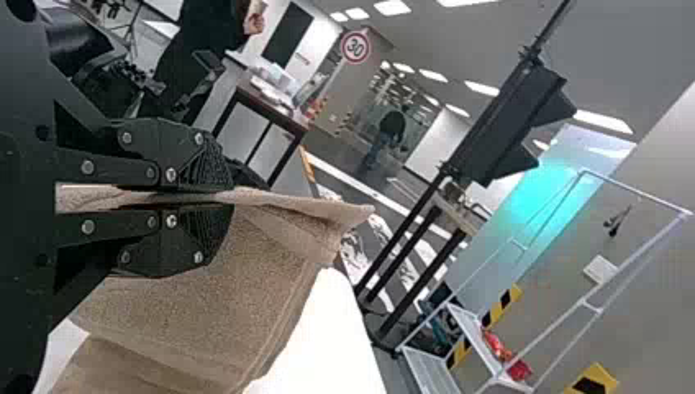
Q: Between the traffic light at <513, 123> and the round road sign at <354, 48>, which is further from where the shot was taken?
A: round road sign
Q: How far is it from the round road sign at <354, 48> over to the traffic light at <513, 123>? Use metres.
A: 4.09
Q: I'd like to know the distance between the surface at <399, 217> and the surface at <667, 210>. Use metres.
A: 4.05
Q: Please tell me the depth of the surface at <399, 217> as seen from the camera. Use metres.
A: 5.68
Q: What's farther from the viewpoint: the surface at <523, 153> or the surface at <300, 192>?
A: surface at <300, 192>
